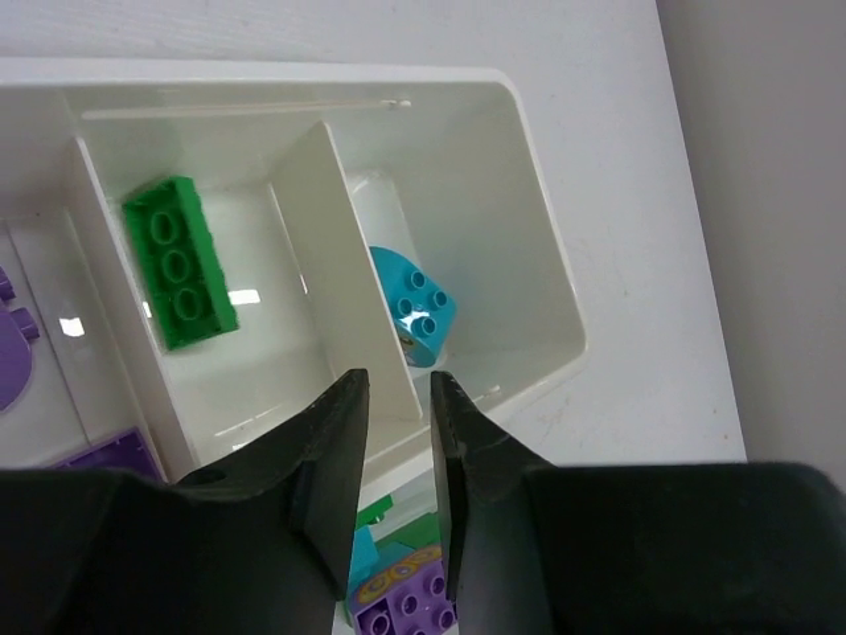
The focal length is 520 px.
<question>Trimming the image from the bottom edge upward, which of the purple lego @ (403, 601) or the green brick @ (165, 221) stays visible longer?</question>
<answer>the green brick</answer>
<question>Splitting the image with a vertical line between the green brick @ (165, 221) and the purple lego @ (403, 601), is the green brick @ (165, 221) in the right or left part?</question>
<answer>left</answer>
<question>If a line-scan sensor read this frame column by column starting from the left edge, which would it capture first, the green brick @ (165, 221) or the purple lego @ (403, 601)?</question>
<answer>the green brick</answer>
